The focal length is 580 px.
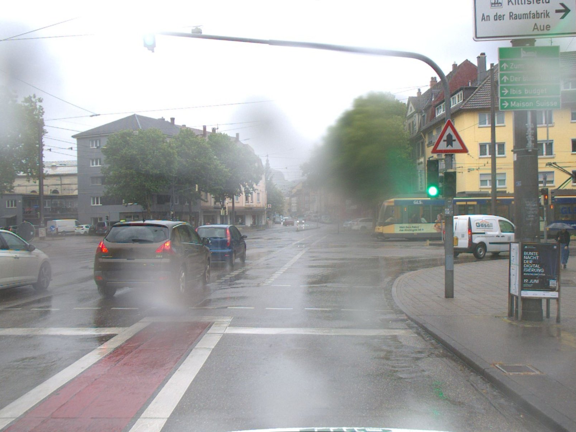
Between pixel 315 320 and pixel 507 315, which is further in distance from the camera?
pixel 507 315

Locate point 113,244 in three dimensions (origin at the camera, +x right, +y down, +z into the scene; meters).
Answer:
(-3.45, 0.54, 11.66)

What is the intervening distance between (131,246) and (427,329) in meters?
6.04

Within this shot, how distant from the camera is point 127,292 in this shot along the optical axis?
1155 cm

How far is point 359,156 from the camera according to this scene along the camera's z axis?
63515 millimetres

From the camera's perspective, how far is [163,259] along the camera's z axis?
11.7m

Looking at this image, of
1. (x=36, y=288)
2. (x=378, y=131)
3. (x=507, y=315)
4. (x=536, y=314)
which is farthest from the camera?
(x=378, y=131)

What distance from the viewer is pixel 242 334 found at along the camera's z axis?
8.17 meters

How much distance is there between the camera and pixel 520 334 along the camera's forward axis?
803 cm

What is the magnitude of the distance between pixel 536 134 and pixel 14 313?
10.9m

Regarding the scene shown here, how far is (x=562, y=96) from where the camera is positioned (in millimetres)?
9412

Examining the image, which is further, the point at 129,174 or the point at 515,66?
the point at 129,174

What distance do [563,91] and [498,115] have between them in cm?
109

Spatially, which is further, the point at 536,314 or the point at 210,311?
the point at 210,311

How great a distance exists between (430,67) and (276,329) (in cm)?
498

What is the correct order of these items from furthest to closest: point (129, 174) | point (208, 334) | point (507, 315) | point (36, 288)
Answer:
1. point (129, 174)
2. point (36, 288)
3. point (507, 315)
4. point (208, 334)

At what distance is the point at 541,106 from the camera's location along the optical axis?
9164 mm

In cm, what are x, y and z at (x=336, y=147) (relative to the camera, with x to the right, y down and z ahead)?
(608, -817, 7230)

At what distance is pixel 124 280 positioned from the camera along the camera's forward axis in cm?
1161

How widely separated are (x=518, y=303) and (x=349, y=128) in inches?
2576

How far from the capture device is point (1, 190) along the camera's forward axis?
8045 cm

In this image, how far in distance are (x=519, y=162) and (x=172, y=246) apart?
676cm

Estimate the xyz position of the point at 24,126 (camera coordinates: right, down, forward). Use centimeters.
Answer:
(-3267, -1064, 7364)
